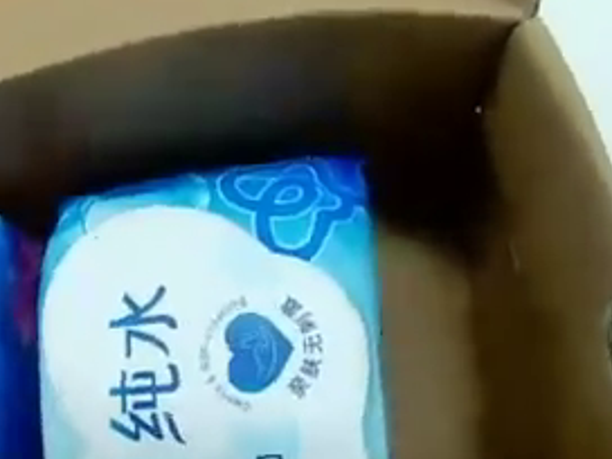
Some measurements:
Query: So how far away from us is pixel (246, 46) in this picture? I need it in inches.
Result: 3.9 in
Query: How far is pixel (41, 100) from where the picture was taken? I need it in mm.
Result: 99 mm
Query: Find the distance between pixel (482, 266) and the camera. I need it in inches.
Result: 5.3 in
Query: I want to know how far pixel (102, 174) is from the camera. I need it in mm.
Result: 127 mm
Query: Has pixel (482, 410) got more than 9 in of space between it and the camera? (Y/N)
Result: N
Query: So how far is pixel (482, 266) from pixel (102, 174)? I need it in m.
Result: 0.114 m
